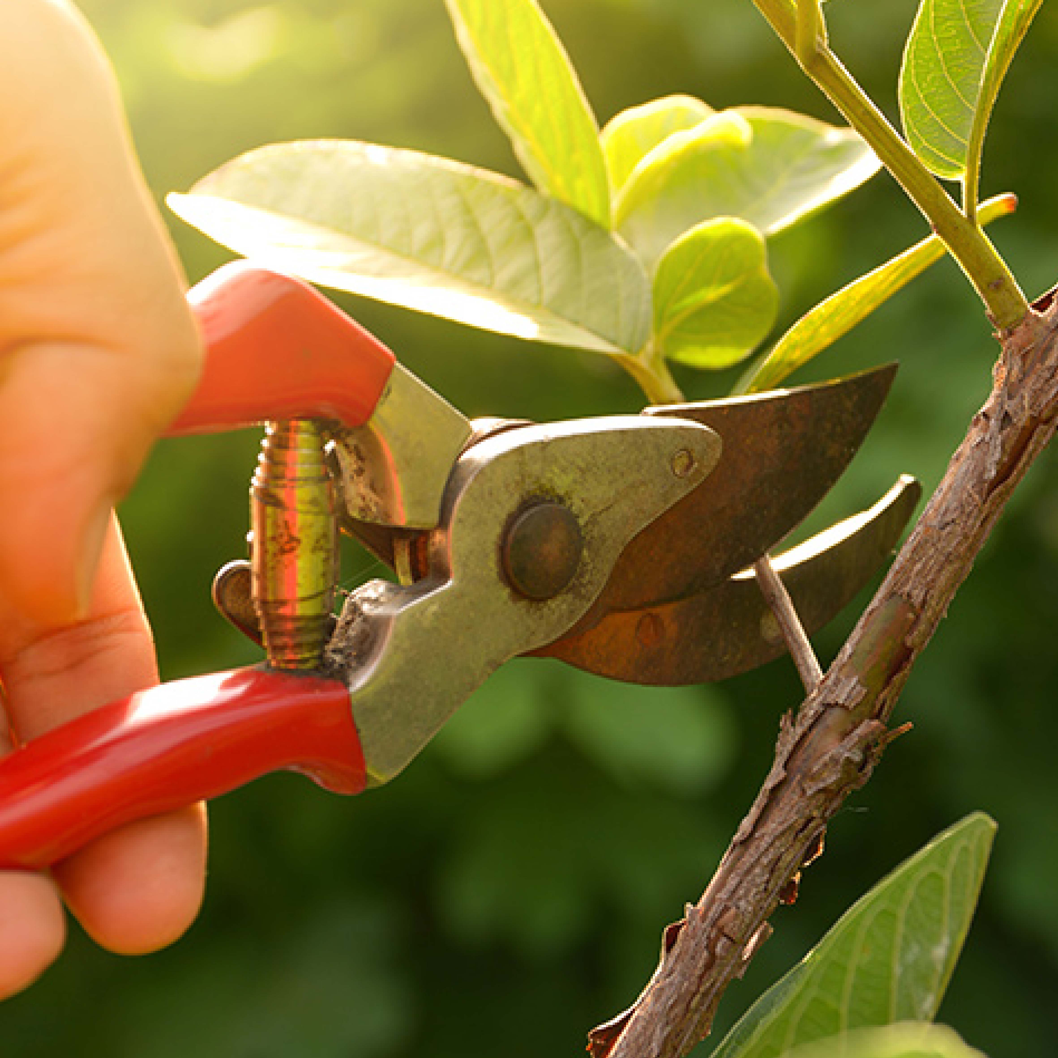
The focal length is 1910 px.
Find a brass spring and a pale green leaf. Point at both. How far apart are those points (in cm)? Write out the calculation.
Brass spring: pixel (294, 544), depth ≈ 29.5 cm
Pale green leaf: pixel (427, 238), depth ≈ 31.0 cm
Gap across the image ≈ 5.3 cm
Depth gap = 31.0 - 29.5 = 1.5 cm
Straight-line distance = √(gap across the image² + depth gap²) = √(5.3² + 1.5²) = 5.5 cm
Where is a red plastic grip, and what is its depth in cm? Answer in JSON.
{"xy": [279, 355], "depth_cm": 28.5}
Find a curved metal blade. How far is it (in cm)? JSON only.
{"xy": [741, 607], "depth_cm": 33.9}
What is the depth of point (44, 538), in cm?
26.7
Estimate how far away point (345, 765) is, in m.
0.30
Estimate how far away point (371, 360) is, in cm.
29.5
